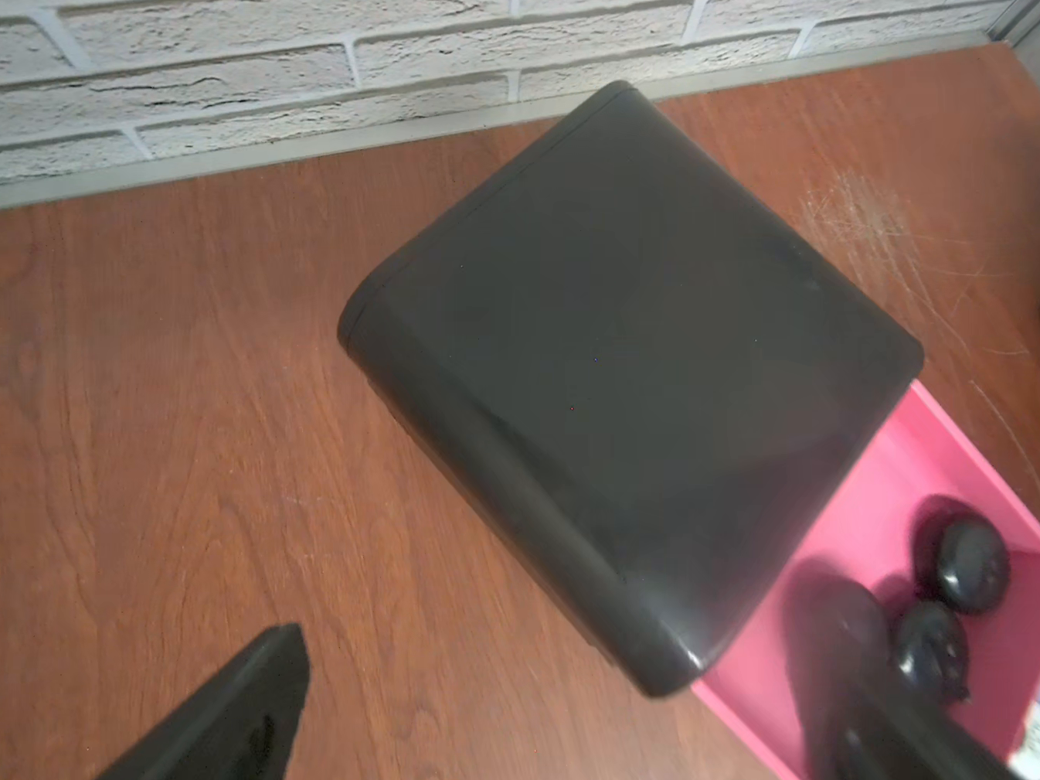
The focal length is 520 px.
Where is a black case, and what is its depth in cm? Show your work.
Location: (644, 376)
Edges: (463, 199), (801, 537)
Size in the image = sqrt((801 - 463)^2 + (537 - 199)^2) = 478 px
True size ≈ 19.1 cm
Distance = focal length * true size / size in the image = 520 * 19.1 / 478 = 20.8 cm
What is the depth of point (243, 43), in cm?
39.0
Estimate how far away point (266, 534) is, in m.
0.349
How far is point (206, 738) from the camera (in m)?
0.067
